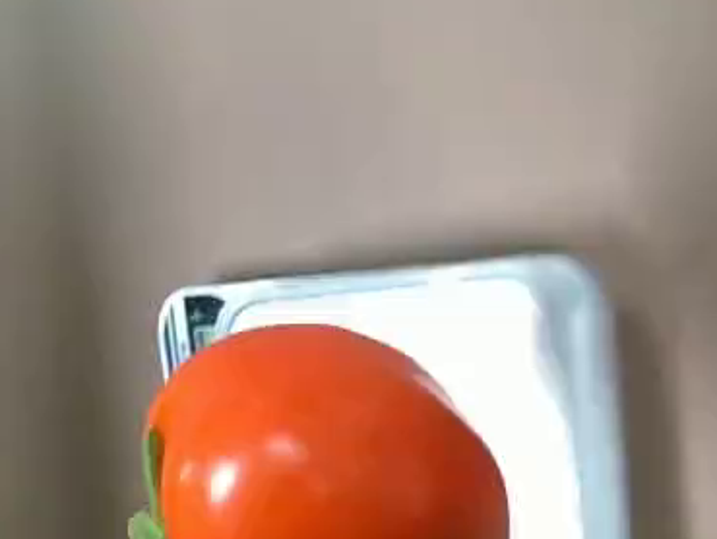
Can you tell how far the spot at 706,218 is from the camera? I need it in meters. approximately 0.232 meters
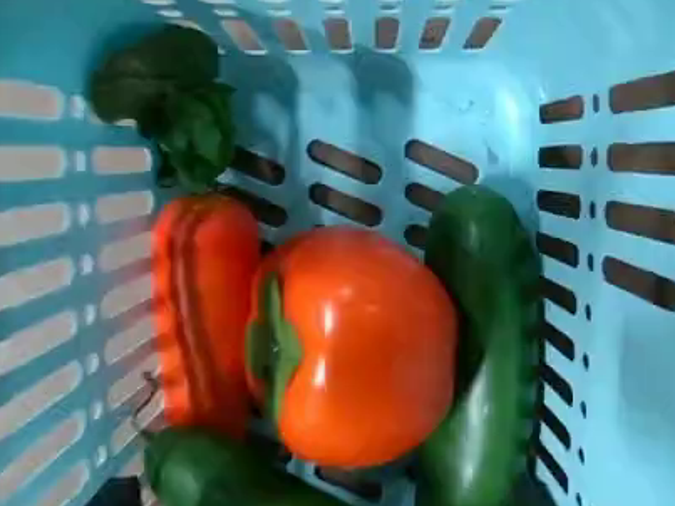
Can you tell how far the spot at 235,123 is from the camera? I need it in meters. approximately 0.274 meters
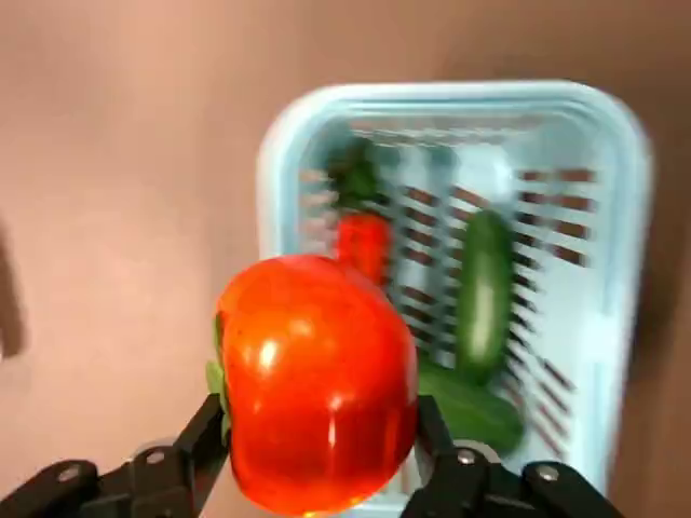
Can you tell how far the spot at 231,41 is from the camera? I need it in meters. approximately 0.354 meters
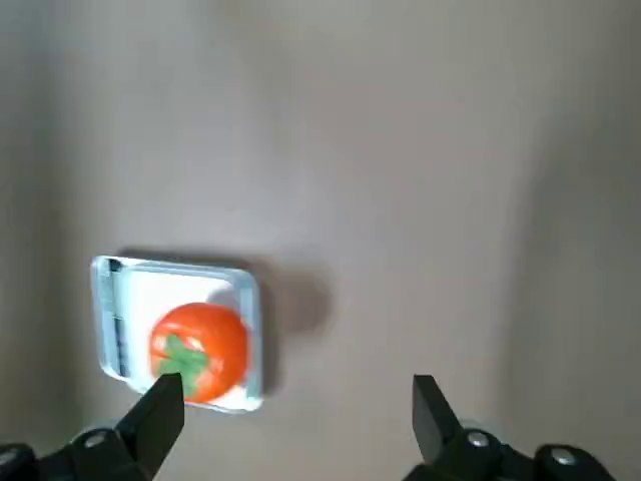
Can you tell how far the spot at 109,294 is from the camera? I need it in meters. approximately 0.419 meters
